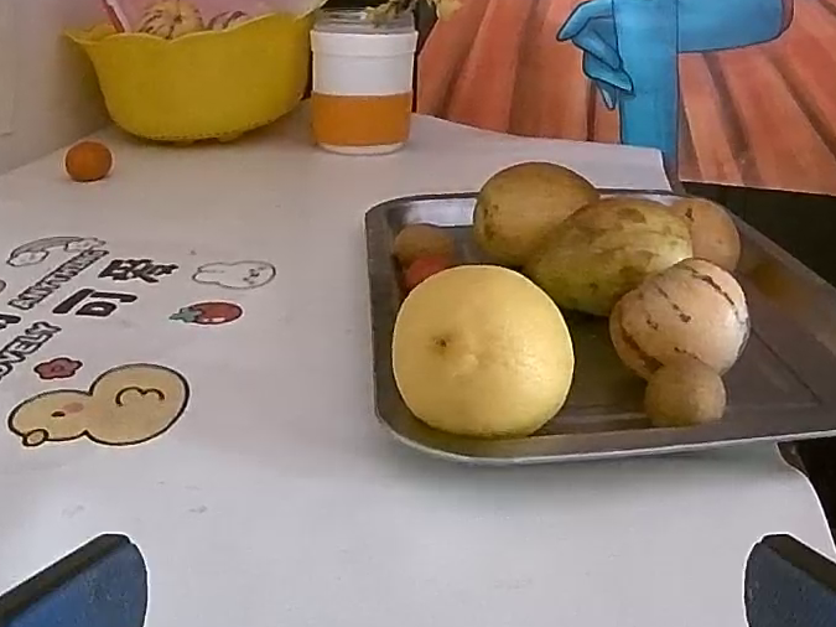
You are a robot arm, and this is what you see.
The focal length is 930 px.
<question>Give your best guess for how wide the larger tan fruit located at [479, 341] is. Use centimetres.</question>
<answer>about 5.4 centimetres</answer>
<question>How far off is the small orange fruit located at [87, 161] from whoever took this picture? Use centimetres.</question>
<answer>about 59.6 centimetres</answer>
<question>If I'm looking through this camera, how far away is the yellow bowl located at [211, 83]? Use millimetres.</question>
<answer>about 657 millimetres</answer>
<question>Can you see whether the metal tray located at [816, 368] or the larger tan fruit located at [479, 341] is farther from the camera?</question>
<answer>the metal tray</answer>
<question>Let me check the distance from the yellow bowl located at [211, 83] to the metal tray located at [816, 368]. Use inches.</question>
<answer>about 19.2 inches</answer>
